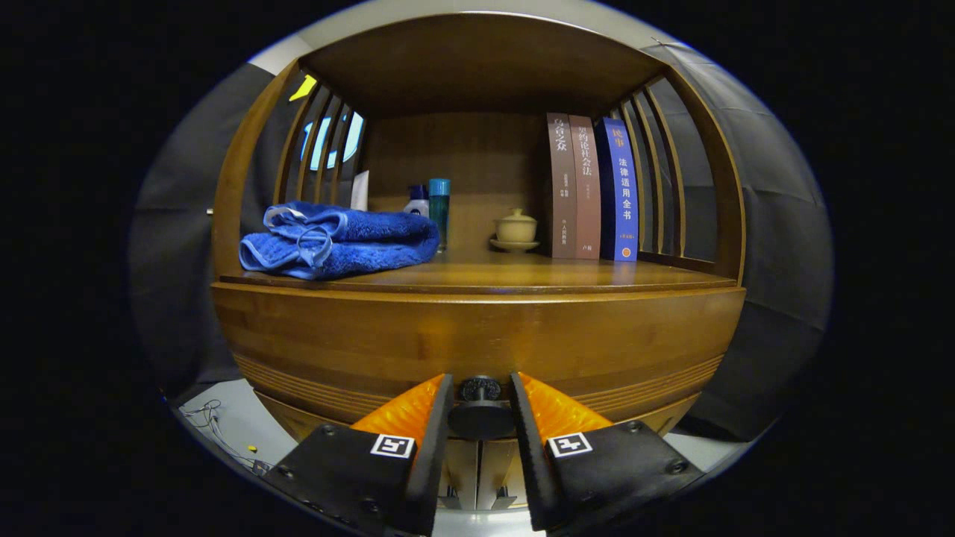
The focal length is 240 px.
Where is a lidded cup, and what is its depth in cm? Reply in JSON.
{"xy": [515, 229], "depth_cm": 37.5}
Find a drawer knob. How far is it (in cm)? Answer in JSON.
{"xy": [480, 408], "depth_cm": 10.6}
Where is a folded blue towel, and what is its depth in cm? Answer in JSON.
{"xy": [339, 239], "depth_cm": 16.0}
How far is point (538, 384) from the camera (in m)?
0.117
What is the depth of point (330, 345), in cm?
12.7
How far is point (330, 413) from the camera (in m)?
0.133
